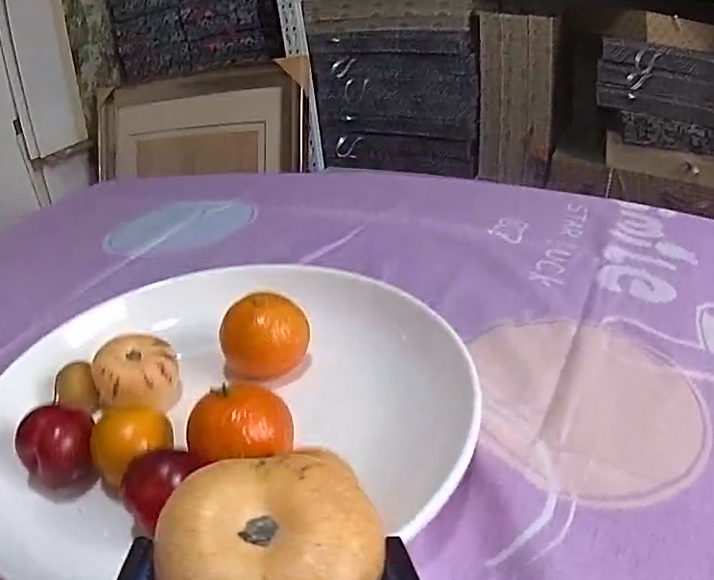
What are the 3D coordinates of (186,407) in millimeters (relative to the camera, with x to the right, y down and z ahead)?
(-91, 62, 301)

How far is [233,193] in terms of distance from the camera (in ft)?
2.17

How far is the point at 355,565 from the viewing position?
10.1 cm

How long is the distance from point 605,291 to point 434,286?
5.03 inches

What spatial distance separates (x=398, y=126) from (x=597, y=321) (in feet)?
3.55

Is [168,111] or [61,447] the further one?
[168,111]

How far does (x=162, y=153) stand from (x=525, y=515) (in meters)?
1.46

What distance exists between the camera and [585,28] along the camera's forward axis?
3.851ft

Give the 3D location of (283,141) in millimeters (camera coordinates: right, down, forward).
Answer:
(-163, -355, 1362)

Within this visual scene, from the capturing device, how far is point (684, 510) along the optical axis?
0.23 meters

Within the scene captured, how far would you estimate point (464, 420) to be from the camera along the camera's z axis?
0.791 feet

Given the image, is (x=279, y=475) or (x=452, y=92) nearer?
(x=279, y=475)

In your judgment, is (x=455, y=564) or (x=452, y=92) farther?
(x=452, y=92)

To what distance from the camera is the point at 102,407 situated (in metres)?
0.30

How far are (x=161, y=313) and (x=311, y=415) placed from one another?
0.440 ft

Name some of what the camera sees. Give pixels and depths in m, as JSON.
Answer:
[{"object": "large pale yellow fruit", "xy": [269, 552], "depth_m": 0.101}]

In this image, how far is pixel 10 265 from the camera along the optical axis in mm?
559

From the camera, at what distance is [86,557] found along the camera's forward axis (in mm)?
211
